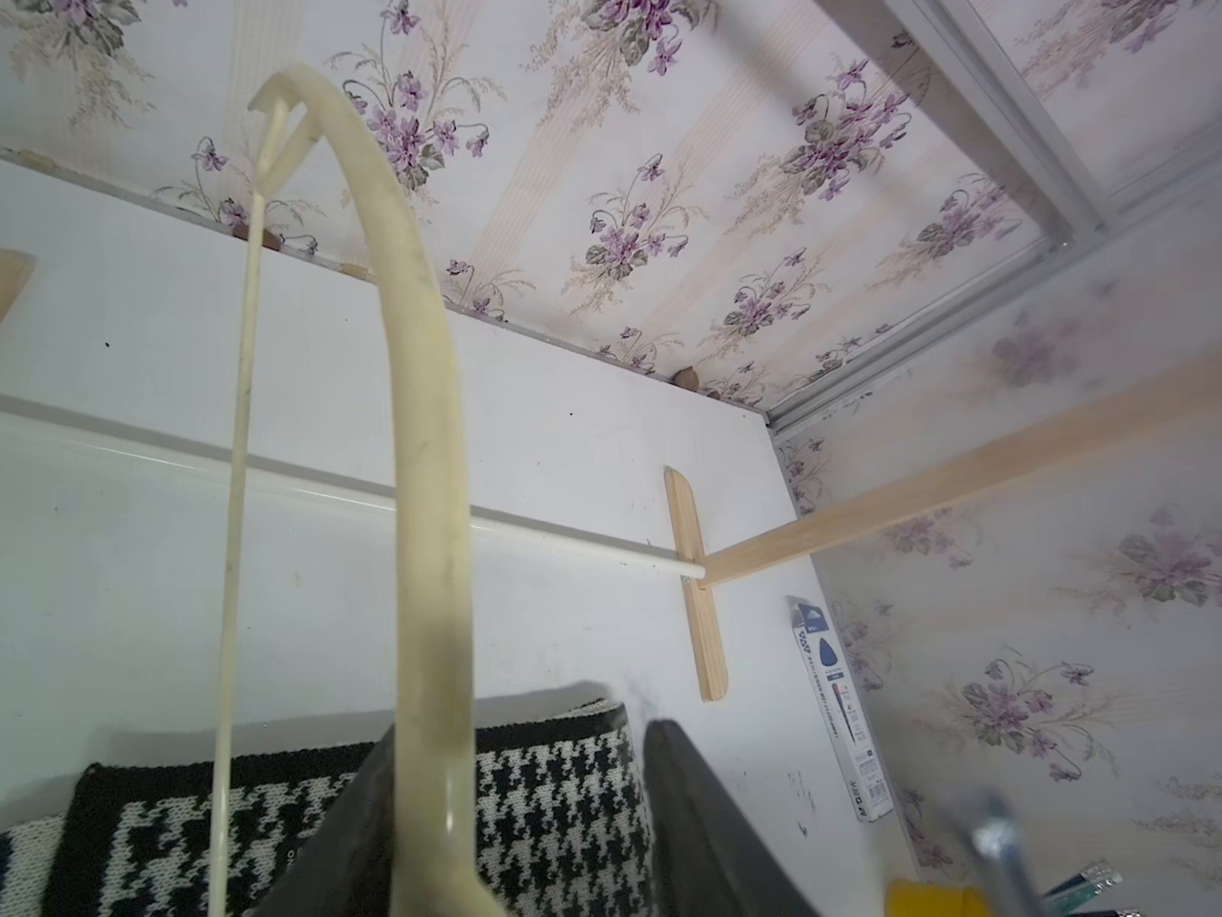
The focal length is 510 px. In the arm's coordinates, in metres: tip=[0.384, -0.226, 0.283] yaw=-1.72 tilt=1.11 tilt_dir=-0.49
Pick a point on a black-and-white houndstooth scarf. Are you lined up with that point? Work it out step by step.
Black-and-white houndstooth scarf: pixel (114, 857)
Going straight down, the gripper lands at: (274, 768)
Gap right in the image ≈ -0.059 m
Gap up in the image ≈ -0.034 m
Image right, in the arm's axes = (cos(yaw), sin(yaw)) = (cos(-1.72), sin(-1.72)) = (-0.149, -0.989)
Image up, in the arm's axes = (-sin(yaw), cos(yaw)) = (0.989, -0.149)
Move = gap right × image right + gap up × image up = -0.059 × (-0.149, -0.989) + (-0.034) × (0.989, -0.149) = (-0.025, 0.063) m
New position = tip + move = (0.384, -0.226) + (-0.025, 0.063) = (0.359, -0.163) m
Length of the move = √((-0.025)² + 0.063²) = 0.068 m
Lined up (within 0.02 m)? 0.068 ≥ 0.02, so no
